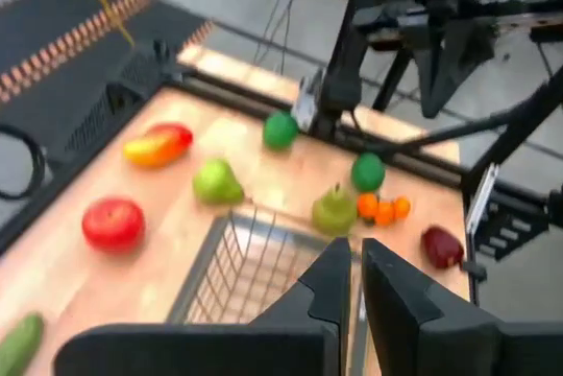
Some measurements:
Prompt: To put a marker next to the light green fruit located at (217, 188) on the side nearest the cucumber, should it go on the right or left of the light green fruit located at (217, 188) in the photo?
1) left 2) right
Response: 1)

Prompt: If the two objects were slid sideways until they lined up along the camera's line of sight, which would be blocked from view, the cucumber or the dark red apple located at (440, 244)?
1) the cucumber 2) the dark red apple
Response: 2)

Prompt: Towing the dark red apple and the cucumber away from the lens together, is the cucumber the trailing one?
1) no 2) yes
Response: 2)

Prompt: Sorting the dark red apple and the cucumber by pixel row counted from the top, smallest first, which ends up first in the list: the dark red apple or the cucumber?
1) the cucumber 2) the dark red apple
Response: 2)

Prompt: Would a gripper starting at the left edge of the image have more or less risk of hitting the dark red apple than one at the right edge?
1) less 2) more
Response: 1)

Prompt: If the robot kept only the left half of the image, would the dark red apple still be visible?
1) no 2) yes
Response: 1)

